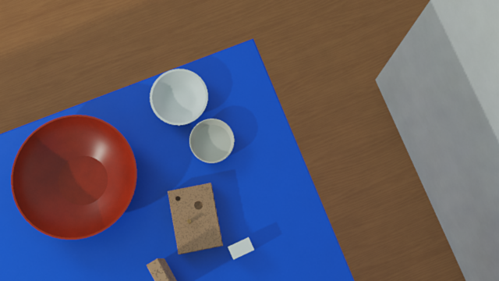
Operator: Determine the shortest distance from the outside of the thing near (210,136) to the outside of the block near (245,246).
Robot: 10.9 cm
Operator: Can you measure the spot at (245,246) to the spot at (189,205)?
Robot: 9.2 cm
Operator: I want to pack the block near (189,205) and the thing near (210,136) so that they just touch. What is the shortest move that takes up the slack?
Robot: 2.7 cm
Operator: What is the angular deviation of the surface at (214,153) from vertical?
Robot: 90°
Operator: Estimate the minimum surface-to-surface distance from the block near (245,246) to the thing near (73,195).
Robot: 14.1 cm
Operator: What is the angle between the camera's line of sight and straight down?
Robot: 11°
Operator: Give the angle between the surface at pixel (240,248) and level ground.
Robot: 0°
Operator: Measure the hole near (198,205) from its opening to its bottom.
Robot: 0.5 cm
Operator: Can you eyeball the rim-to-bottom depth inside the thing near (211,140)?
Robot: 1.6 cm
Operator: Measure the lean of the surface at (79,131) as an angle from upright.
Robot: 49°
